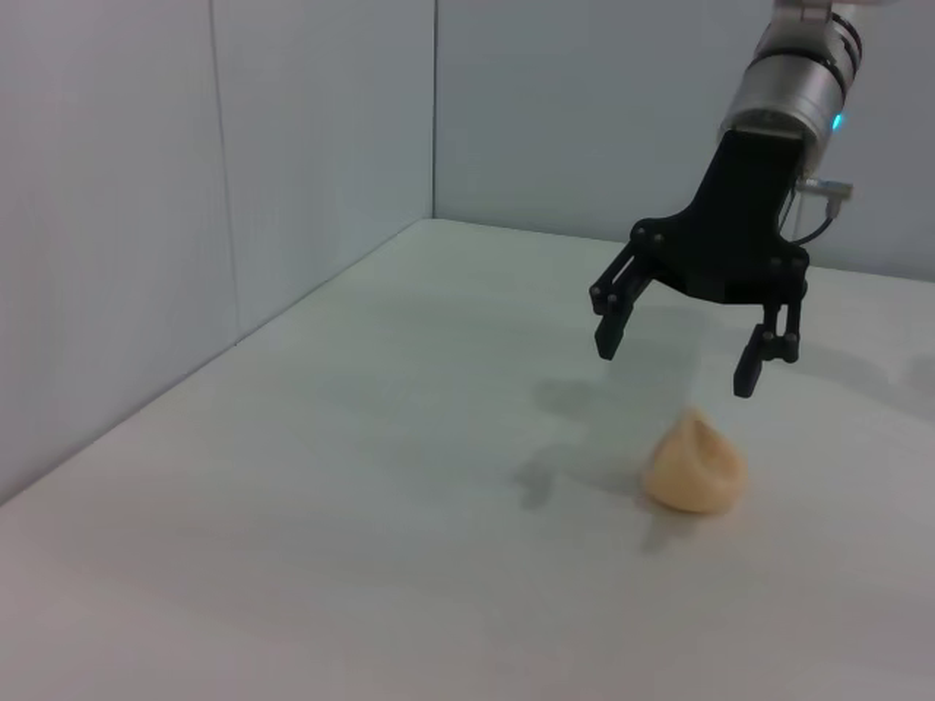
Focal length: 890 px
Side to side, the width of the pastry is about 2.0 inches.
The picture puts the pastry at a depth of 18.7 inches.
